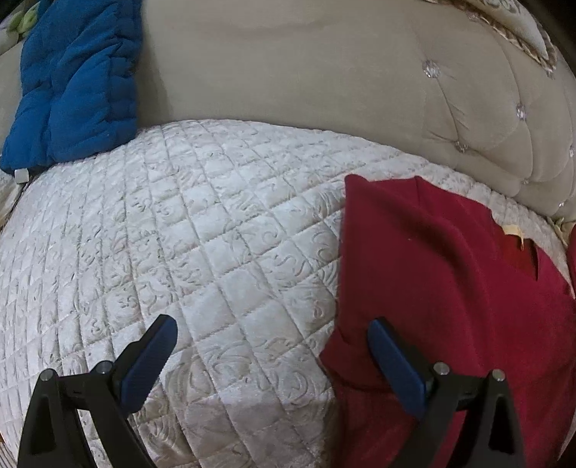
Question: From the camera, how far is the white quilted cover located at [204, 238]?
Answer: 7.3 in, roughly.

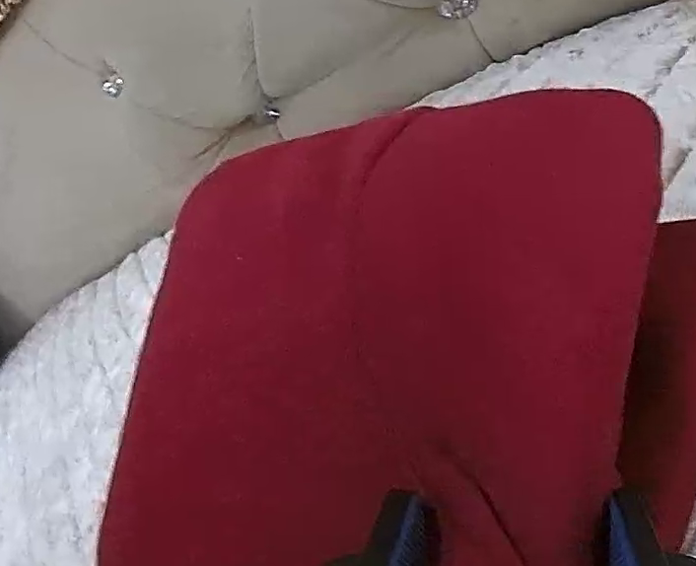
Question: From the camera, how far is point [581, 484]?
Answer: 4.0 in, roughly.

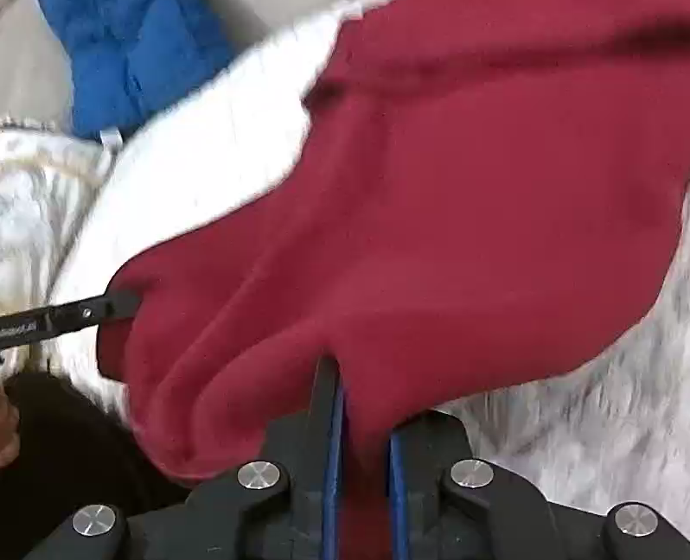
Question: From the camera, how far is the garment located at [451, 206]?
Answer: 11.6 in, roughly.

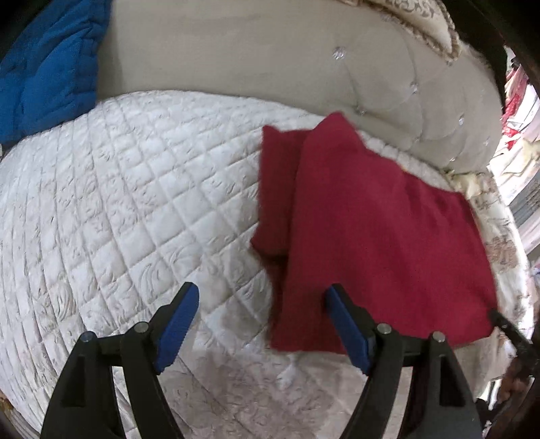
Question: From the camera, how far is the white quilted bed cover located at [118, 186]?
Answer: 7.0 in, roughly.

